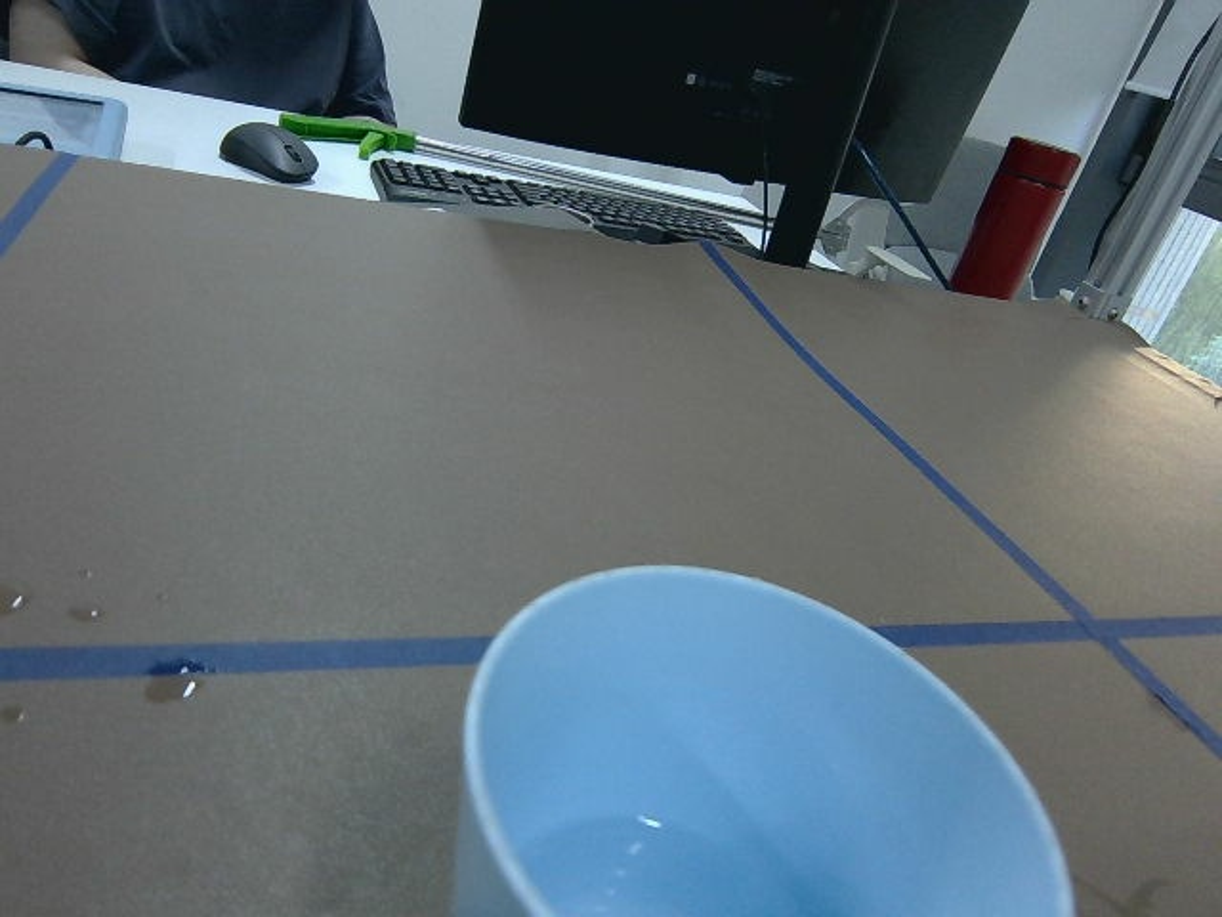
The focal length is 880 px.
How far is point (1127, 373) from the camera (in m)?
0.636
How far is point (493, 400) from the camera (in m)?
0.364
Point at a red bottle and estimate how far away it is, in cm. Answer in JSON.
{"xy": [993, 216], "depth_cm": 79.0}
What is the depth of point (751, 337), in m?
0.508
